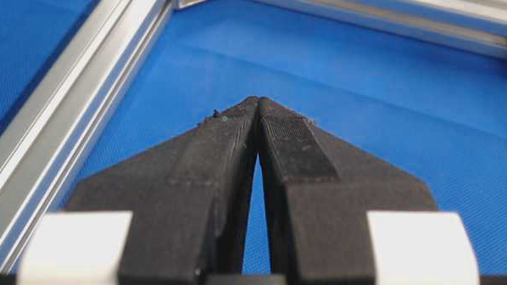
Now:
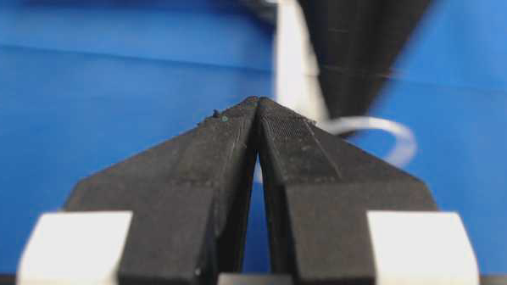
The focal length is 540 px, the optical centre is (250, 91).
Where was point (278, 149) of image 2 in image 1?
on the gripper
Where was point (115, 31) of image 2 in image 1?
[384, 75]
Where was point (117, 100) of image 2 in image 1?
[390, 153]
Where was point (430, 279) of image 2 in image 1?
on the gripper
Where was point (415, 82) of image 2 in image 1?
out of view
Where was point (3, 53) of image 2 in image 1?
[274, 78]
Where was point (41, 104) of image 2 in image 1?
hidden
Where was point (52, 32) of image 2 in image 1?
[320, 64]
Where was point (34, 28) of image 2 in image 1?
[303, 57]
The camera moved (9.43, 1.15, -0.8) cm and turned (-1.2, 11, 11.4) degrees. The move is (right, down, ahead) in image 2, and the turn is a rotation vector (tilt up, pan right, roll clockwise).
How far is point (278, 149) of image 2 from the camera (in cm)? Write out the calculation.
In image 1: it moves with the camera, so can't triangulate
Depth by eye ≈ 9.9 cm
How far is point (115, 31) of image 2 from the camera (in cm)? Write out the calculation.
In image 1: (384, 75)
Lens distortion: small
Without the rotation = (384, 75) rotated by (1.2, -11, -11.4) degrees = (272, 49)
Parallax in x = 272 - 115 = 157 px
Pixels from centre = 272 - 250 = 22 px
Depth = (focal length * move right - pixels from centre * move ahead) / parallax = (540 * 9.43 - 22 * (-0.8)) / 157 = (5092.2 - (-17.6)) / 157 = 5109.8 / 157 = 32.5 cm
